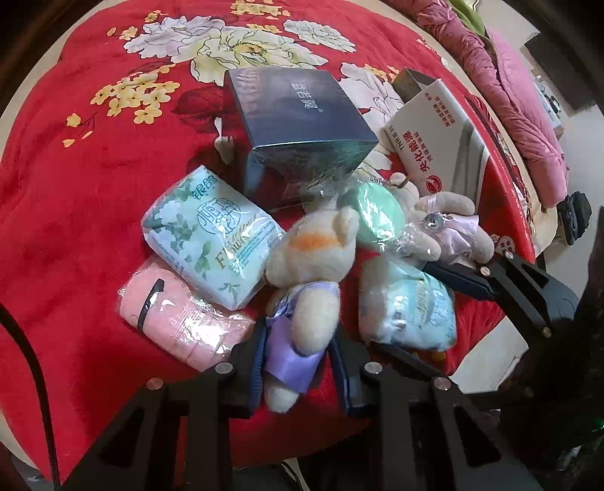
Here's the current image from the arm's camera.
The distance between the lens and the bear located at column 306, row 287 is 0.100 m.
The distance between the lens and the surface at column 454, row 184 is 0.151 m.
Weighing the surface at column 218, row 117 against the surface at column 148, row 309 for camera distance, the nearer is the surface at column 148, row 309.
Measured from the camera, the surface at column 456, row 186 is 0.149 m away.
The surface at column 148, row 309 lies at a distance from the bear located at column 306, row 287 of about 0.087 m.
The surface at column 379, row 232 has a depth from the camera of 0.120 m.
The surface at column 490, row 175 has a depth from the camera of 0.122 m.
